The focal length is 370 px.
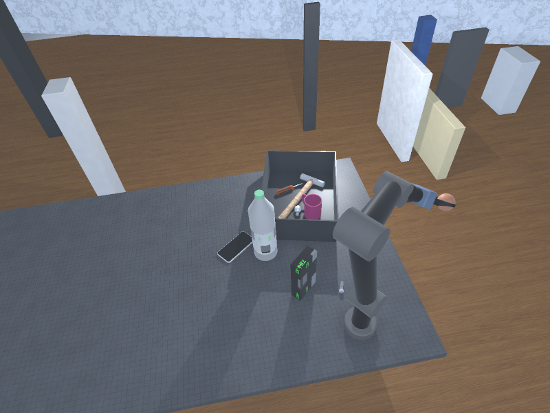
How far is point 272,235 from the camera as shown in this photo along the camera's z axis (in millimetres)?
1289

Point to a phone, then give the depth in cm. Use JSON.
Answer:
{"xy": [235, 247], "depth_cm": 141.4}

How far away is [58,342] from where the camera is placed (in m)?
1.197

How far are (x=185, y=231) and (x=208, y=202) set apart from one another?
178 mm

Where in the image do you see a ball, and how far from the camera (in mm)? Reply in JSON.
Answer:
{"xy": [447, 199], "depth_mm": 1180}

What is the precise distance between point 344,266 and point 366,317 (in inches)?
10.91

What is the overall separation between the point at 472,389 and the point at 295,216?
1220mm

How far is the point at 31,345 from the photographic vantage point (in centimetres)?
119.5

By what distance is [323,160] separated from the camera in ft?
5.377

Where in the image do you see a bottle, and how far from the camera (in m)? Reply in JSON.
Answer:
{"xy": [262, 227], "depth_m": 1.234}

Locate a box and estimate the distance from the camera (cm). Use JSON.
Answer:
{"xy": [303, 272], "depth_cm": 115.3}

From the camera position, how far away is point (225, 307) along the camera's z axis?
1253 millimetres

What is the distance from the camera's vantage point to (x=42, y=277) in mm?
1375

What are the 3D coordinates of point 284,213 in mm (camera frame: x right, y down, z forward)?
(40, 26, 1495)

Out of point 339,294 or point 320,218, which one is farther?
point 320,218

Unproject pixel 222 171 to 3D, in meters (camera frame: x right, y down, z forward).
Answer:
(-0.417, -0.275, 2.934)

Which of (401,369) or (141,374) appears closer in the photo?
(141,374)

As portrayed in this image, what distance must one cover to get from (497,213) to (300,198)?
1684mm

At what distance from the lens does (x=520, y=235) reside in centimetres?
236.8

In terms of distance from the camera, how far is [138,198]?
163.5 cm
